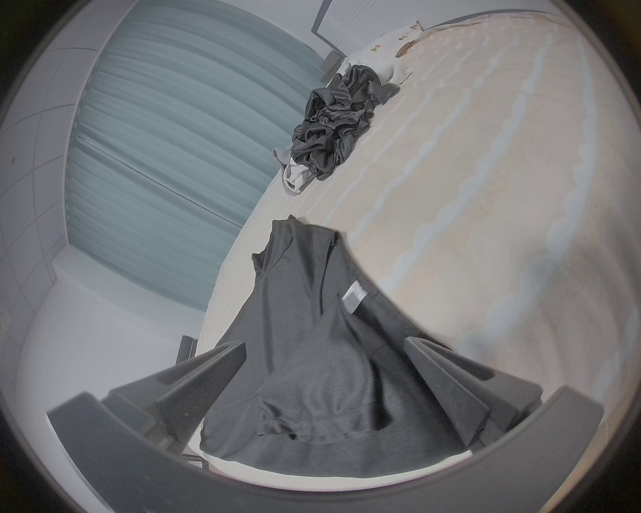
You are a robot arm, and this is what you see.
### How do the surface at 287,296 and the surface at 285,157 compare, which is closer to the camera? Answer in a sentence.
The surface at 287,296 is closer to the camera.

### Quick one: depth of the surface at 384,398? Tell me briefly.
Somewhere near 0.088 m.

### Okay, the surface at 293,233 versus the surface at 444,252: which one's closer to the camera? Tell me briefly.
Closer: the surface at 444,252

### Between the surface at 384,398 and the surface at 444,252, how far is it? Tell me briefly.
Around 0.107 m, point to point.

